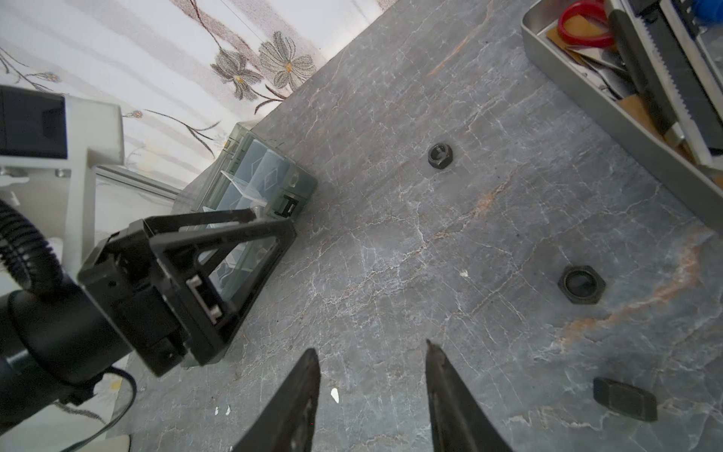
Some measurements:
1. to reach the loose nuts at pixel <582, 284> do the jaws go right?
yep
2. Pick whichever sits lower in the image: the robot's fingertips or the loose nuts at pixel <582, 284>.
the robot's fingertips
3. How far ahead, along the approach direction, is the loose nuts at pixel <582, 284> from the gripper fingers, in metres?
0.060 m
